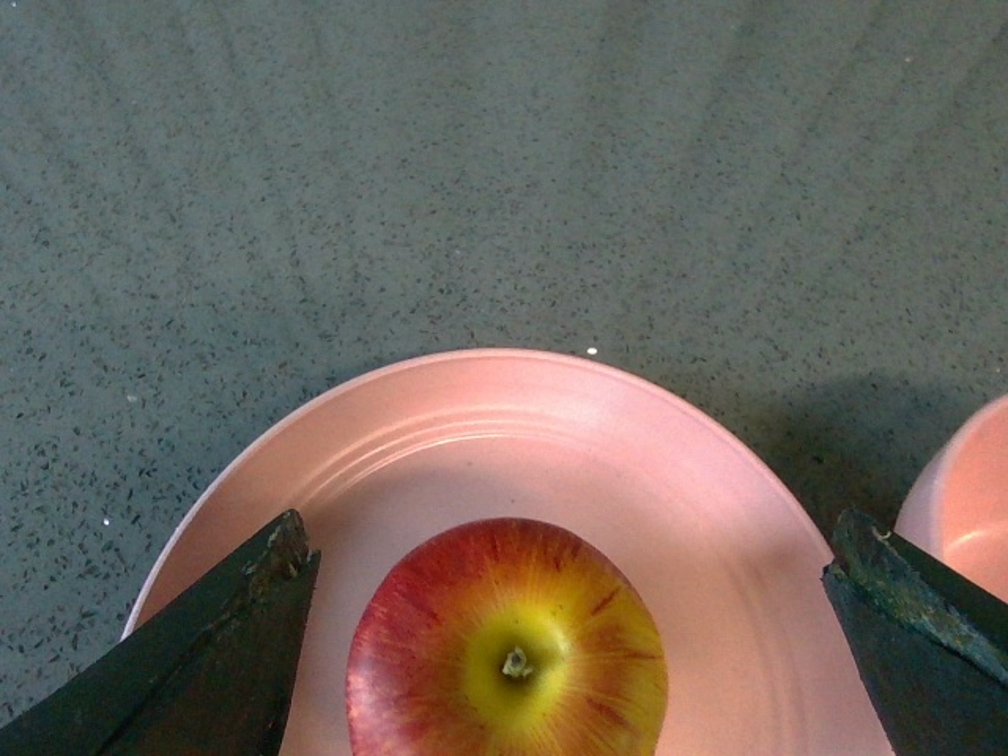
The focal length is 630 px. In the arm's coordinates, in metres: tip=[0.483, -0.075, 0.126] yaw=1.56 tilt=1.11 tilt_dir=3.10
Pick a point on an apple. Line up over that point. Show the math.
Apple: at (507, 652)
Going straight down, the gripper lands at: (531, 579)
Gap right in the image ≈ -0.004 m
Gap up in the image ≈ -0.014 m
Image right, in the arm's axes = (cos(yaw), sin(yaw)) = (cos(1.56), sin(1.56)) = (0.011, 1.000)
Image up, in the arm's axes = (-sin(yaw), cos(yaw)) = (-1.000, 0.011)
Move = gap right × image right + gap up × image up = -0.004 × (0.011, 1.000) + (-0.014) × (-1.000, 0.011) = (0.014, -0.004) m
Target = tip + move = (0.483, -0.075) + (0.014, -0.004) = (0.497, -0.079) m
Distance to move = √(0.014² + (-0.004)²) = 0.015 m
Already lined up (within 0.02 m)? 0.015 < 0.02, so yes
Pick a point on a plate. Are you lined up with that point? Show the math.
Plate: at (662, 457)
Going straight down, the gripper lands at: (531, 579)
Gap right in the image ≈ 0.050 m
Gap up in the image ≈ 0.057 m
Image right, in the arm's axes = (cos(yaw), sin(yaw)) = (cos(1.56), sin(1.56)) = (0.011, 1.000)
Image up, in the arm's axes = (-sin(yaw), cos(yaw)) = (-1.000, 0.011)
Move = gap right × image right + gap up × image up = 0.050 × (0.011, 1.000) + 0.057 × (-1.000, 0.011) = (-0.056, 0.051) m
Target = tip + move = (0.483, -0.075) + (-0.056, 0.051) = (0.427, -0.024) m
Distance to move = √((-0.056)² + 0.051²) = 0.076 m
Lined up (within 0.02 m)? 0.076 ≥ 0.02, so no
